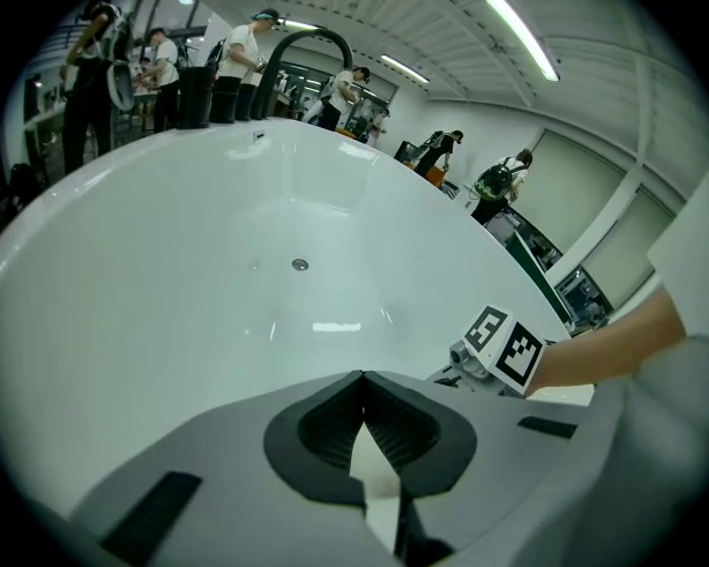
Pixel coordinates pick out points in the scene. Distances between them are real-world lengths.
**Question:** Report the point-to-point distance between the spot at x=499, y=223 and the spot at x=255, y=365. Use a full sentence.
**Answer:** A straight line from the spot at x=499, y=223 to the spot at x=255, y=365 would be 119.3 inches long.

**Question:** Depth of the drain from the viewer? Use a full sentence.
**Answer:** From the lens, the drain is about 26.7 inches away.

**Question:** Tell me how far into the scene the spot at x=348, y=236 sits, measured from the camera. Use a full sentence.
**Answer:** The camera sees the spot at x=348, y=236 at a depth of 37.0 inches.

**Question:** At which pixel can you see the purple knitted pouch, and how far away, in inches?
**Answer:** I can't answer that: there isn't a purple knitted pouch in the photo.

